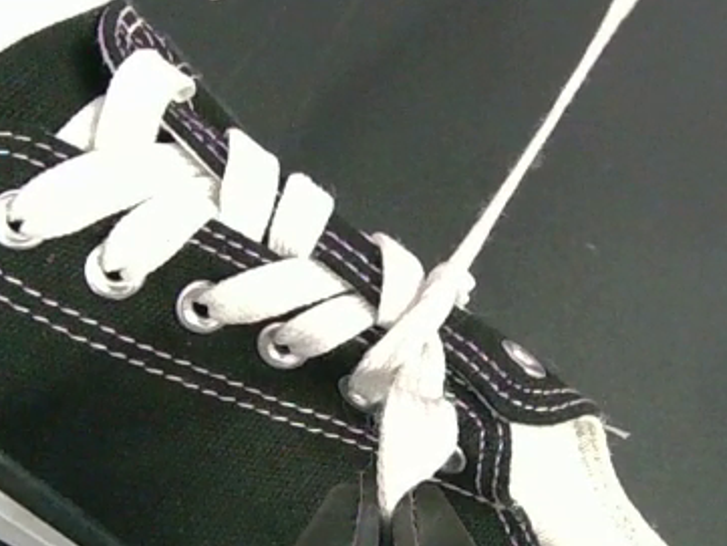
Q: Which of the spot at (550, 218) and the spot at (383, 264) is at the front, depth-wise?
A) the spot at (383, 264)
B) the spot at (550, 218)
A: A
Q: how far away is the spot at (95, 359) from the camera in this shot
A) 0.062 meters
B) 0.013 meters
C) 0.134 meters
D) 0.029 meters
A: C
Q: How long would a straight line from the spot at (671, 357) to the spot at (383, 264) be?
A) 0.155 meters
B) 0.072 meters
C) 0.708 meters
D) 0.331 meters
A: A
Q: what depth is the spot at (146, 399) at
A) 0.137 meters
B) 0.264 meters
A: A
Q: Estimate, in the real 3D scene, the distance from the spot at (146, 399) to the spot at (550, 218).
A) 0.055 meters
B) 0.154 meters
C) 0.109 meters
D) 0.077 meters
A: B
